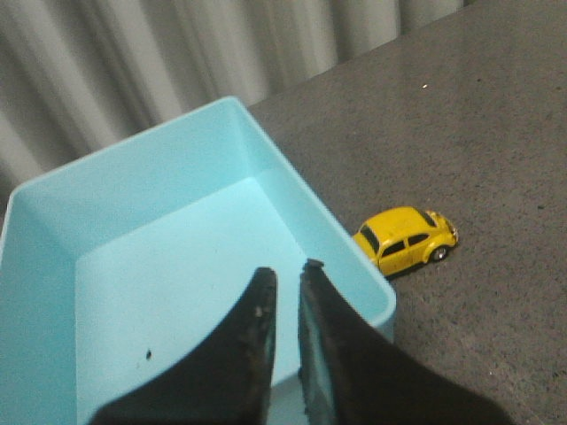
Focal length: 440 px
**Question:** What forward distance along the approach axis separates the fingertips from the blue box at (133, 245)?
A. 165 mm
B. 325 mm
C. 1269 mm
D. 643 mm
**Answer:** B

**Question:** how far away is the yellow beetle from the camera in this shot
A. 722 mm
B. 344 mm
C. 1515 mm
**Answer:** B

**Question:** Say whether the yellow beetle is left of the gripper.
A. No
B. Yes
**Answer:** A

